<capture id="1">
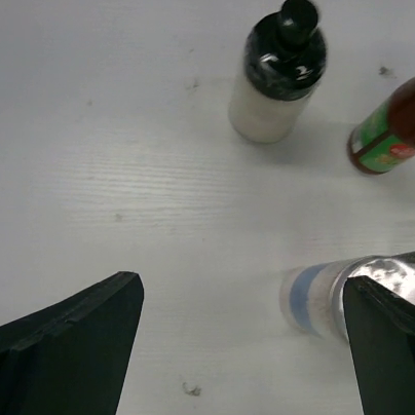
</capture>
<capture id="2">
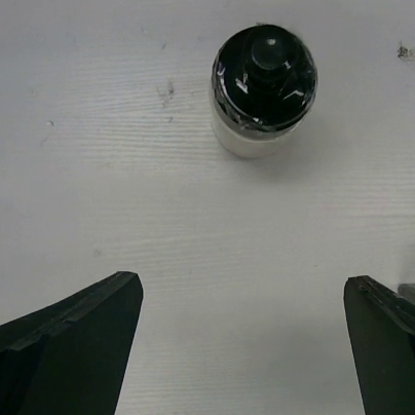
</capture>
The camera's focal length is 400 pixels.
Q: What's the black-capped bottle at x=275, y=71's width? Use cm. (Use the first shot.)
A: 6 cm
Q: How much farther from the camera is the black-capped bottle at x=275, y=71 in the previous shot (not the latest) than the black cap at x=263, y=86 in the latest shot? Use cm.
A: 7 cm
